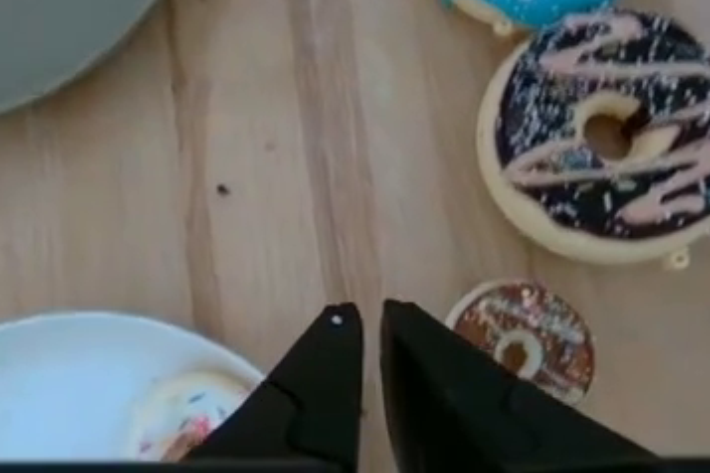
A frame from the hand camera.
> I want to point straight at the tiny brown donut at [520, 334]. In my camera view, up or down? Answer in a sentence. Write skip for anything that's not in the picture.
In the wrist camera frame, the gripper points at the tiny brown donut at [520, 334] by going down.
